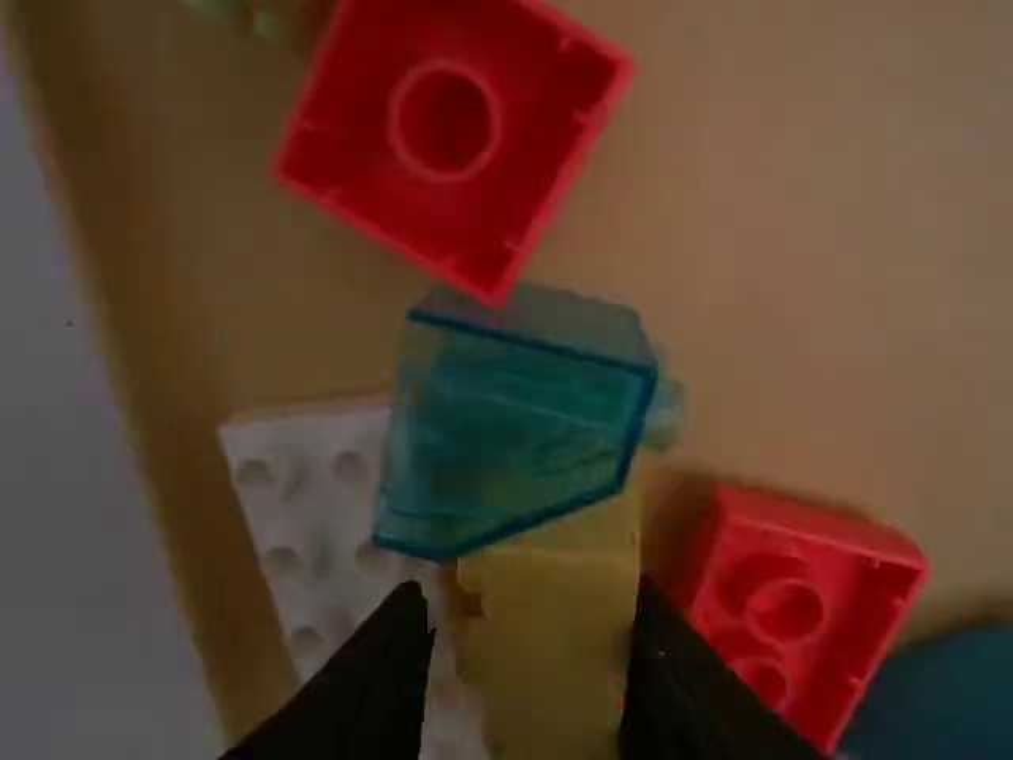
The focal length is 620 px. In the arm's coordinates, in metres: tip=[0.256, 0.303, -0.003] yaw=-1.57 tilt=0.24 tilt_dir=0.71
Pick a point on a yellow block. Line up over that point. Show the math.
Yellow block: pixel (550, 656)
Where the gripper would land: (523, 610)
Error right in the picture ≈ 0.005 m
Error up in the picture ≈ 0.002 m
Picture right, in the arm's axes = (cos(yaw), sin(yaw)) = (cos(-1.57), sin(-1.57)) = (0.001, -1.000)
Picture up, in the arm's axes = (-sin(yaw), cos(yaw)) = (1.000, 0.001)
Move = error right * picture right + error up * picture up = 0.005 * (0.001, -1.000) + 0.002 * (1.000, 0.001) = (0.002, -0.005) m
New position = tip + move = (0.256, 0.303) + (0.002, -0.005) = (0.258, 0.298) m
Length of the move = sqrt(0.002^2 + (-0.005)^2) = 0.005 m
Already lined up (within 0.02 m)? 0.005 < 0.02, so yes
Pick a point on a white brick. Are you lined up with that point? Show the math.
White brick: pixel (303, 507)
Where the gripper would land: (523, 610)
Error right in the picture ≈ -0.043 m
Error up in the picture ≈ 0.007 m
Picture right, in the arm's axes = (cos(yaw), sin(yaw)) = (cos(-1.57), sin(-1.57)) = (0.001, -1.000)
Picture up, in the arm's axes = (-sin(yaw), cos(yaw)) = (1.000, 0.001)
Move = error right * picture right + error up * picture up = -0.043 * (0.001, -1.000) + 0.007 * (1.000, 0.001) = (0.007, 0.043) m
New position = tip + move = (0.256, 0.303) + (0.007, 0.043) = (0.263, 0.346) m
Length of the move = sqrt(0.007^2 + 0.043^2) = 0.044 m
Lined up (within 0.02 m)? 0.044 >= 0.02, so no
